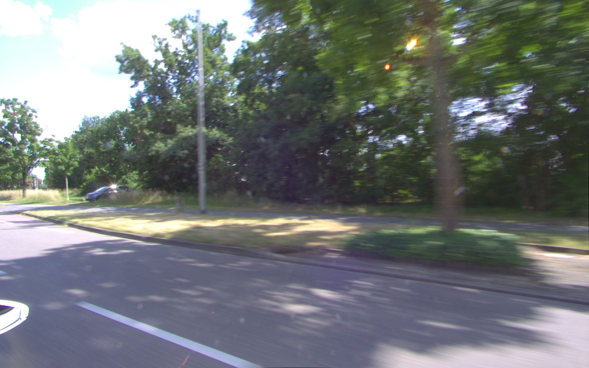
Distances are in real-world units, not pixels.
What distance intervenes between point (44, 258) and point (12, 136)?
151 feet

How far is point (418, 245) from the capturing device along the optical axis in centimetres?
610

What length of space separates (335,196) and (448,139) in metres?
11.5

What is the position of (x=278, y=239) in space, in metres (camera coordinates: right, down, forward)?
(-0.41, 1.23, 7.66)

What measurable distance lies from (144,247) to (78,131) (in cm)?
7300

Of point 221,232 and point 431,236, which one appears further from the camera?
point 221,232

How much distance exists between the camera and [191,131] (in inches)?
980

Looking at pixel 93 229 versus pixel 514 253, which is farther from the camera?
pixel 93 229

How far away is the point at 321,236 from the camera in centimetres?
814

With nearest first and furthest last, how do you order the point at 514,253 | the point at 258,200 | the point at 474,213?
the point at 514,253 → the point at 474,213 → the point at 258,200

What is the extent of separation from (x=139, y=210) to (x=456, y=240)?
1822 centimetres

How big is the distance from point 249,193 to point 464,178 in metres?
14.8

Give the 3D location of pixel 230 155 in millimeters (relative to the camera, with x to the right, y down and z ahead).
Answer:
(-5216, -2646, 24308)

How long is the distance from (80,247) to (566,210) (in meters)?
16.2

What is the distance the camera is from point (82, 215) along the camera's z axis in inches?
587

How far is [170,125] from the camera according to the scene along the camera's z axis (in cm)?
2871

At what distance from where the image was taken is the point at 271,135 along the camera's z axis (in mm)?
19499

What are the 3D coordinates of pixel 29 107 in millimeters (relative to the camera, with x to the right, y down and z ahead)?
(-35133, -10414, 39863)

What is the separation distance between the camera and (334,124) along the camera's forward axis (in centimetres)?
1546

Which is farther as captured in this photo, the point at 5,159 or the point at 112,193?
the point at 5,159

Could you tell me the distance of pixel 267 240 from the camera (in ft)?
25.0

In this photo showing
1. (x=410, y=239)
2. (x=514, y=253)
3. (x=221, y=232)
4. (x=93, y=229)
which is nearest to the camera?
(x=514, y=253)

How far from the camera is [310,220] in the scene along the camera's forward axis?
11.6 meters
